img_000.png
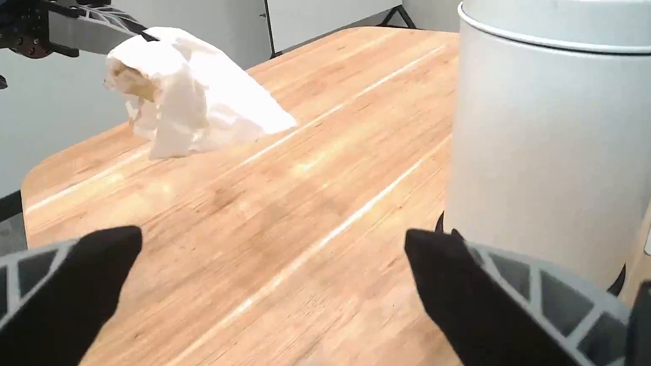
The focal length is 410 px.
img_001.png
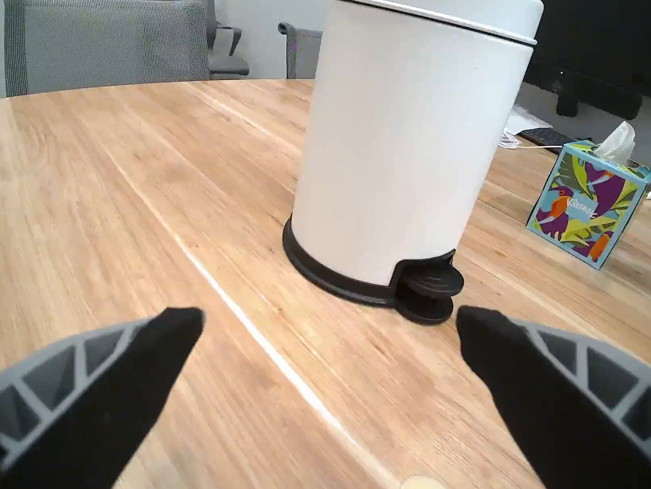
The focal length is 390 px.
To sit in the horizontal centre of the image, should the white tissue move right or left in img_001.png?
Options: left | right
left
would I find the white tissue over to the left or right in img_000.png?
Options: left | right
left
